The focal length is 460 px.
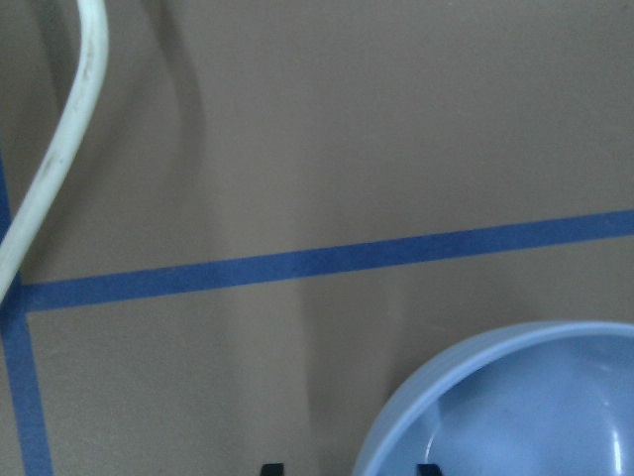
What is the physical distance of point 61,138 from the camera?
0.134 meters

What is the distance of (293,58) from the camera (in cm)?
16.4

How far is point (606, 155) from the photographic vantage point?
177mm

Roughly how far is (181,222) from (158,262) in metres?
0.016

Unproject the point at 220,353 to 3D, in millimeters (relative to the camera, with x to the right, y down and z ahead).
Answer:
(-36, 42, 169)

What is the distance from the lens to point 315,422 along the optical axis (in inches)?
6.87

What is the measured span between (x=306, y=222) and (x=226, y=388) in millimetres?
68

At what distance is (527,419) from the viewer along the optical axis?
173 millimetres

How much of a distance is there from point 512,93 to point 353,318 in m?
0.103

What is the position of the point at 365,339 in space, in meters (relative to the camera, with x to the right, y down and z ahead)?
(0.018, 0.038, 0.174)

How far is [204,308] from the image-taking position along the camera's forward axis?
0.167 meters

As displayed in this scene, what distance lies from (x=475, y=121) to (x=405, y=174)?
33 mm

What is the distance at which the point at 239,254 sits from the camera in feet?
0.548

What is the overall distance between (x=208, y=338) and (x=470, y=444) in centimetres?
10.6

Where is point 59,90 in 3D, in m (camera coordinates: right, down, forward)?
(-0.088, -0.051, 0.158)

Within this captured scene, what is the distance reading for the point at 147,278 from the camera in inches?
6.49

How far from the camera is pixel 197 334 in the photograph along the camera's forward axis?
168mm

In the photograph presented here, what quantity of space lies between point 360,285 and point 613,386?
0.327 ft
